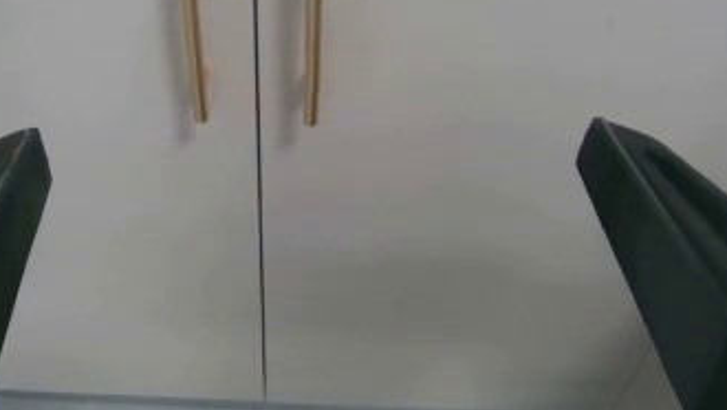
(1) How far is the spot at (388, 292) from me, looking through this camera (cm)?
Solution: approx. 66.6 cm
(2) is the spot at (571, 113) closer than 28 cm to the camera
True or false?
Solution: false
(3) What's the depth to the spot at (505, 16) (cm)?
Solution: approx. 46.9 cm
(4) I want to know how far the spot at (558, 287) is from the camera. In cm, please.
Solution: approx. 68.3 cm
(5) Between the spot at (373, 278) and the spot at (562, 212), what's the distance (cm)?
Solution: approx. 16.8 cm
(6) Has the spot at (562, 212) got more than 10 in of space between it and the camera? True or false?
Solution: true
